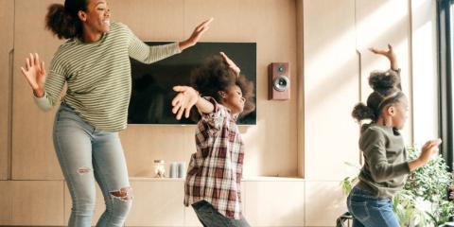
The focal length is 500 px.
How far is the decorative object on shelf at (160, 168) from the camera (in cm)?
457.8
